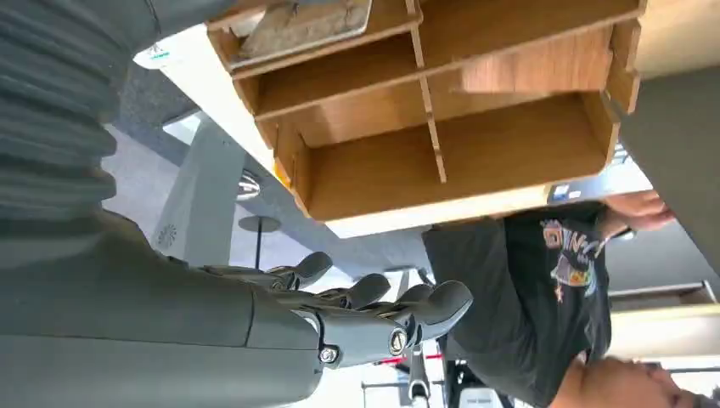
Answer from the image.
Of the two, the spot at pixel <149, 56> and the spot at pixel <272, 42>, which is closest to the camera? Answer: The spot at pixel <272, 42>.
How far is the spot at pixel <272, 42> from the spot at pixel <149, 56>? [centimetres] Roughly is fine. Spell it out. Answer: Seventeen centimetres.
